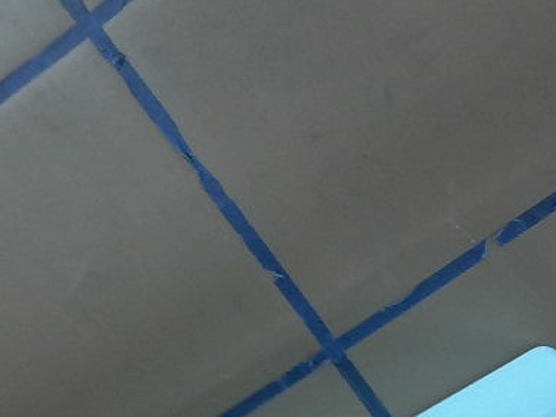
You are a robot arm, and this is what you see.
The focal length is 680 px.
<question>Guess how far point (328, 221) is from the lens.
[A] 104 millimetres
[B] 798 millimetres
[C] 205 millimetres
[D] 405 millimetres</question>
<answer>[D] 405 millimetres</answer>
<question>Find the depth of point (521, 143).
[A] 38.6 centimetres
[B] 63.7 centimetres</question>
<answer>[A] 38.6 centimetres</answer>
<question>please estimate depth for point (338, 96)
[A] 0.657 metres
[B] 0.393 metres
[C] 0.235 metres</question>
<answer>[B] 0.393 metres</answer>
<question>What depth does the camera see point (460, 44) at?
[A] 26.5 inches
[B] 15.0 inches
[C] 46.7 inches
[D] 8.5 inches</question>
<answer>[B] 15.0 inches</answer>
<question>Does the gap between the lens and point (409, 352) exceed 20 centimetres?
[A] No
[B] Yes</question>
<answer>[B] Yes</answer>
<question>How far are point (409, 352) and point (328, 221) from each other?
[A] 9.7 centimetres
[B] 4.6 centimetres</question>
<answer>[A] 9.7 centimetres</answer>
